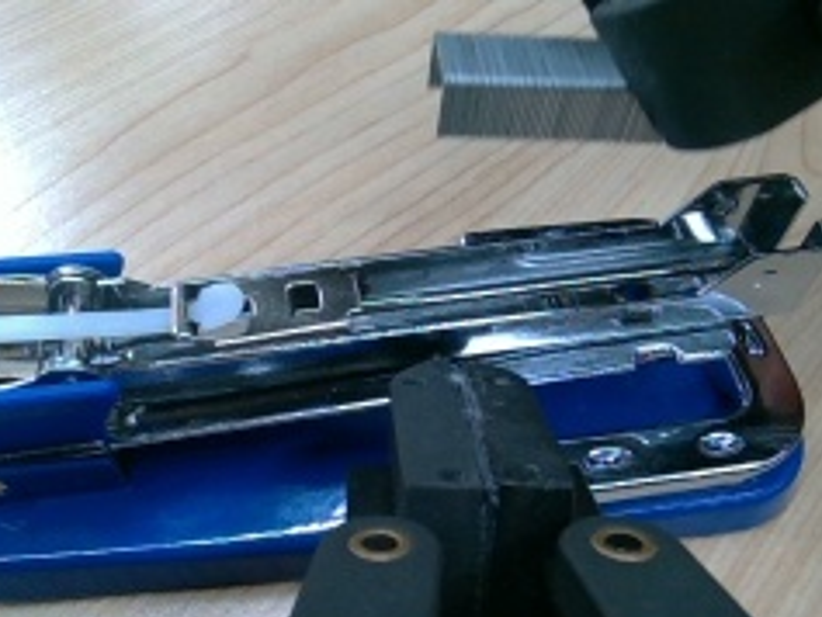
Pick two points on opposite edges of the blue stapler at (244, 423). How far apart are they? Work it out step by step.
Actual size ≈ 4.4 cm
Opposite edges: (230, 274), (260, 581)
Size in pixels = √((260 - 230)² + (581 - 274)²) = 308 px
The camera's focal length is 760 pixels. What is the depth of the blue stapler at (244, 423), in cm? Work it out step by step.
Distance = focal length × actual size / size in pixels = 760 × 4.4 / 308 = 10.9 cm
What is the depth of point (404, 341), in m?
0.103
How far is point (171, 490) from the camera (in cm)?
11.0
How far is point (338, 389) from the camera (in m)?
0.106
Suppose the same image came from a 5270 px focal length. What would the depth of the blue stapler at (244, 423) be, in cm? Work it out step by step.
Distance = focal length × actual size / size in pixels = 5270 × 4.4 / 308 = 75.3 cm
